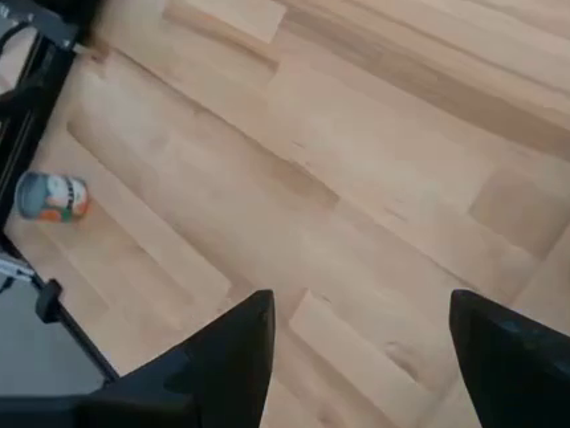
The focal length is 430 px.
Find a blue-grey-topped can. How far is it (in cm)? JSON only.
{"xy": [52, 198], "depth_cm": 53.6}
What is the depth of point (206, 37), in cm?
49.6
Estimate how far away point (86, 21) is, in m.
0.59
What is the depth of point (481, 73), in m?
0.36
